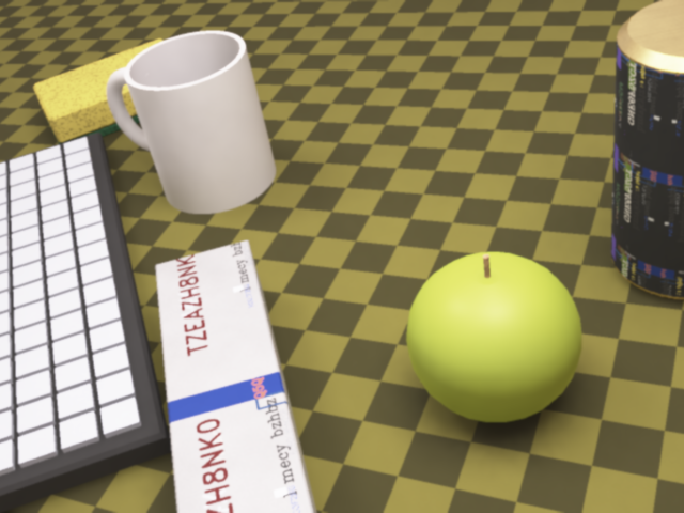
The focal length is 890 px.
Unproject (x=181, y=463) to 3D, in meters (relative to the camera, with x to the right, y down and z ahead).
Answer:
(-0.062, 0.079, 0.338)

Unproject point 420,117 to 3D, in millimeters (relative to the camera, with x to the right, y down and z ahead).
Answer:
(51, -91, 582)

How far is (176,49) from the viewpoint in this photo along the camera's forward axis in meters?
0.540

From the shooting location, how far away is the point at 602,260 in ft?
1.459

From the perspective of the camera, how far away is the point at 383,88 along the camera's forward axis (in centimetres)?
62.2

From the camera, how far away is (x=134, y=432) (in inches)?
15.15

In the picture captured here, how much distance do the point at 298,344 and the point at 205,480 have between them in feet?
0.374

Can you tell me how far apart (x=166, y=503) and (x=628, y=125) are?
250 millimetres

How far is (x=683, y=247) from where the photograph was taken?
1.283 feet

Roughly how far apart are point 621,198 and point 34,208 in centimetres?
34.5

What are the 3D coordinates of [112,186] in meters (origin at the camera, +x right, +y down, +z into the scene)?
(-0.146, -0.045, 0.560)

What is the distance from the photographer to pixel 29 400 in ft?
1.338

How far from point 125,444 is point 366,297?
0.141 meters

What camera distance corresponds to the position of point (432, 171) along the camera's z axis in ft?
1.741

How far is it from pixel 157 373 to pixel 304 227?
12.6cm

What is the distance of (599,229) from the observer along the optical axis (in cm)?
46.4

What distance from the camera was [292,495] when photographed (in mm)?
319
